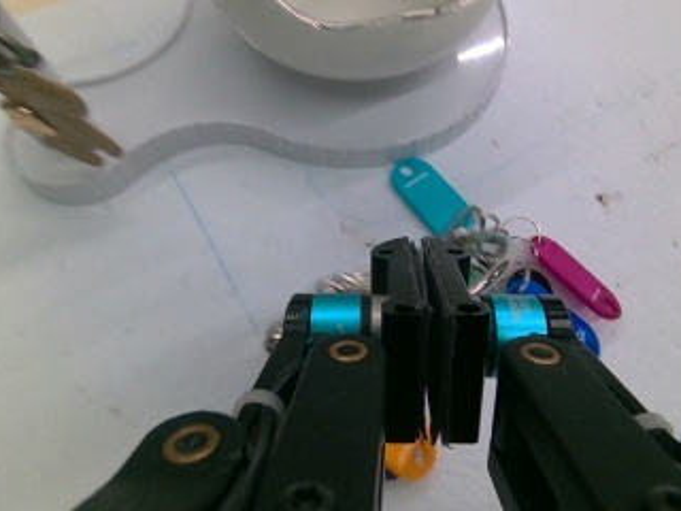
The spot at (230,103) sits 22.1 centimeters from the camera.
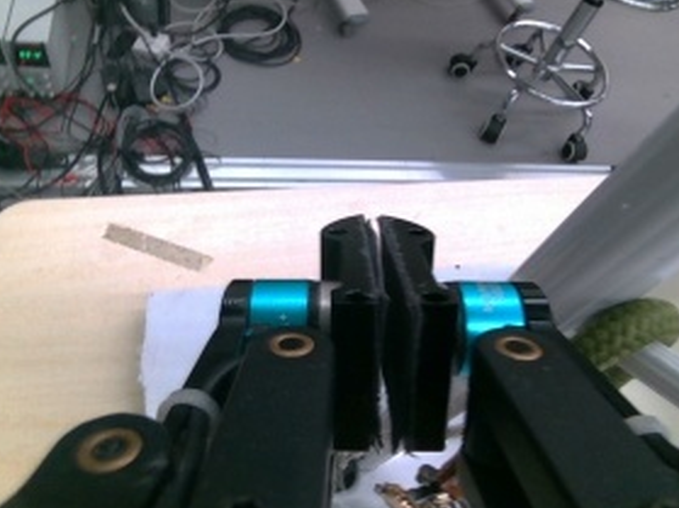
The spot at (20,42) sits 100.6 centimeters from the camera.
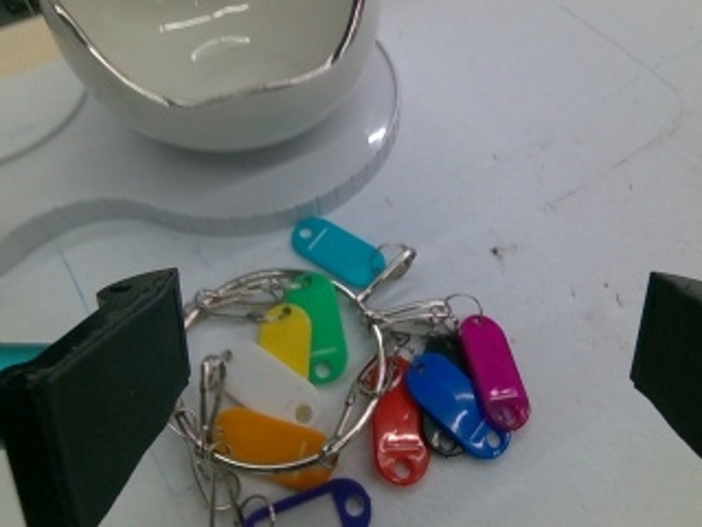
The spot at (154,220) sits 22.9 centimeters from the camera.
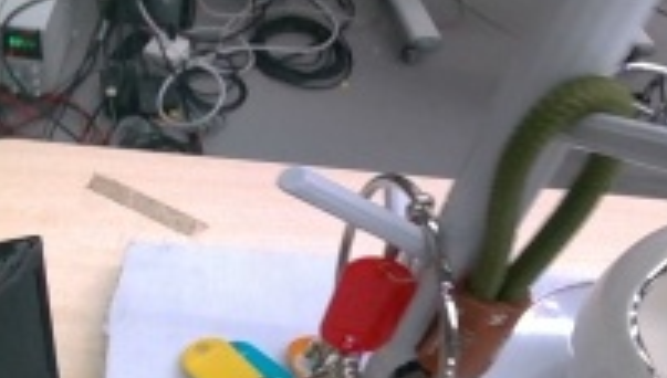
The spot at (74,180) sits 38.5 centimeters from the camera.
